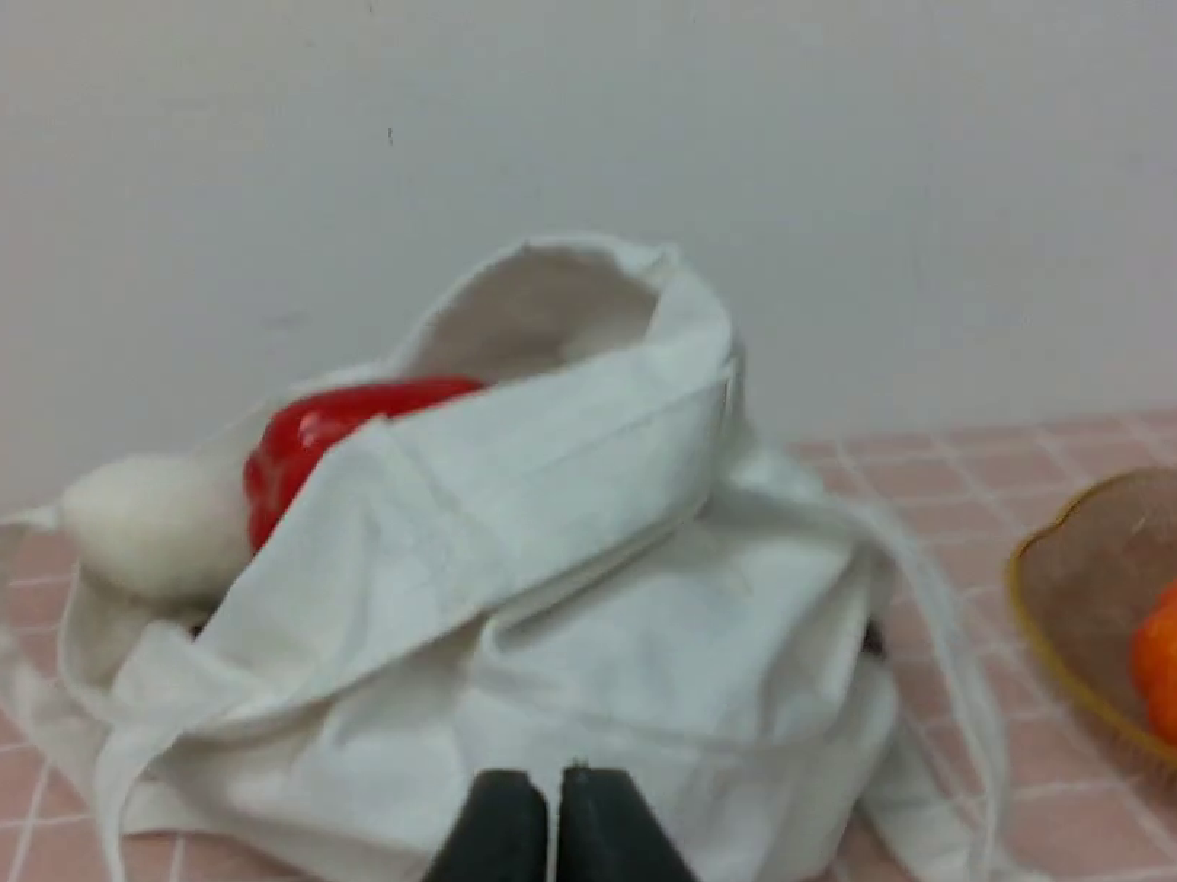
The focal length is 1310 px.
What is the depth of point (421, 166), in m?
0.529
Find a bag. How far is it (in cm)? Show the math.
Pixel: (562, 584)
Edge pixels: (99, 826), (903, 529)
Apparent span = √((903 − 99)² + (826 − 529)²) = 857 px
Actual span ≈ 19.9 cm
Depth = focal length × actual span ÷ apparent span = 1310 × 19.9 ÷ 857 = 30.4 cm
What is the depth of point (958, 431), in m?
0.643
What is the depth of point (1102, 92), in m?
0.564
